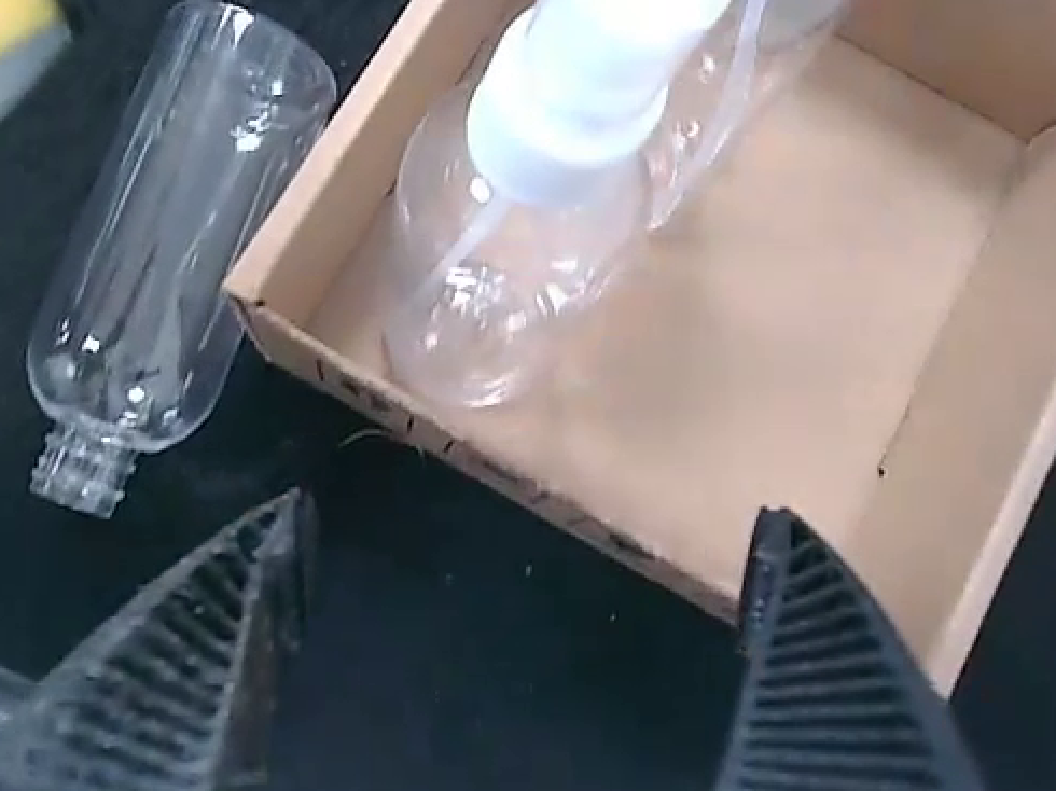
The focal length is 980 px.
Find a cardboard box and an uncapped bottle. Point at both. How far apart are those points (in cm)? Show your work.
Cardboard box: pixel (1011, 365), depth ~ 20.8 cm
Uncapped bottle: pixel (169, 248), depth ~ 21.2 cm
Gap in the image plane ~ 18.1 cm
Depth gap = 21.2 - 20.8 = 0.4 cm
Distance = sqrt(gap in the image plane**2 + depth gap**2) = sqrt(18.1**2 + 0.4**2) = 18.1 cm
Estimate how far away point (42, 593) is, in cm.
22.5
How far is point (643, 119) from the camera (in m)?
0.126
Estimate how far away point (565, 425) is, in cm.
23.7
